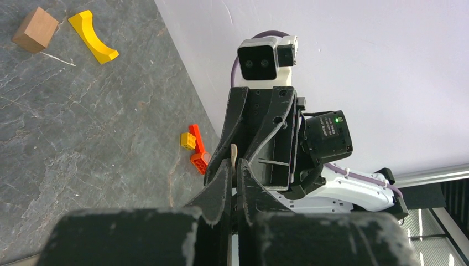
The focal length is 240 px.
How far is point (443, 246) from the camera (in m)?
3.294
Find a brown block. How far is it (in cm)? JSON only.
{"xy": [35, 32], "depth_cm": 28.2}
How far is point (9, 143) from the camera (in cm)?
25.4
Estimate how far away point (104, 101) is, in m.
0.386
